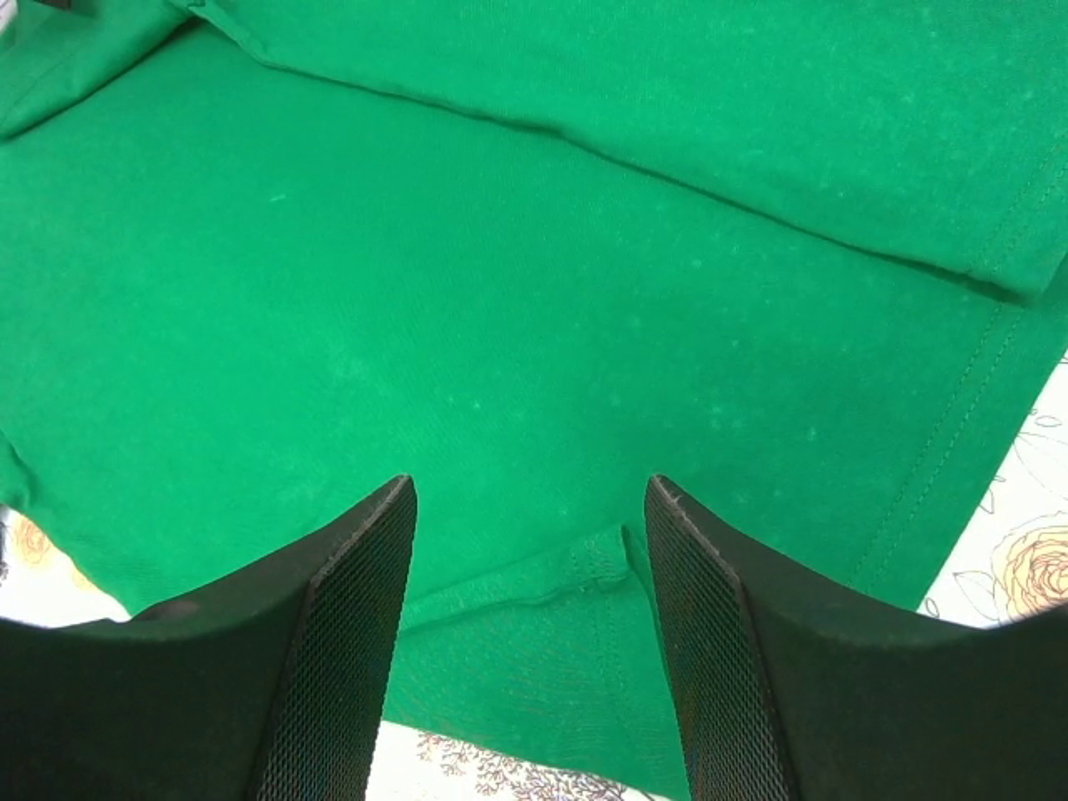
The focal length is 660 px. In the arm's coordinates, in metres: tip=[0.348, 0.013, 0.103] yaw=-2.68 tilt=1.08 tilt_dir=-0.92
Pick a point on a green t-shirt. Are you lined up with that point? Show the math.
Green t-shirt: at (740, 251)
Where the gripper would land if lowered straight down: (617, 503)
Gap right in the image ≈ 0.045 m
Gap up in the image ≈ 0.087 m
Image right, in the arm's axes = (cos(yaw), sin(yaw)) = (cos(-2.68), sin(-2.68)) = (-0.895, -0.445)
Image up, in the arm's axes = (-sin(yaw), cos(yaw)) = (0.445, -0.895)
Move = gap right × image right + gap up × image up = 0.045 × (-0.895, -0.445) + 0.087 × (0.445, -0.895) = (-0.002, -0.098) m
New position = tip + move = (0.348, 0.013) + (-0.002, -0.098) = (0.346, -0.085) m
Length of the move = √((-0.002)² + (-0.098)²) = 0.098 m
Lined up (within 0.02 m)? 0.098 ≥ 0.02, so no
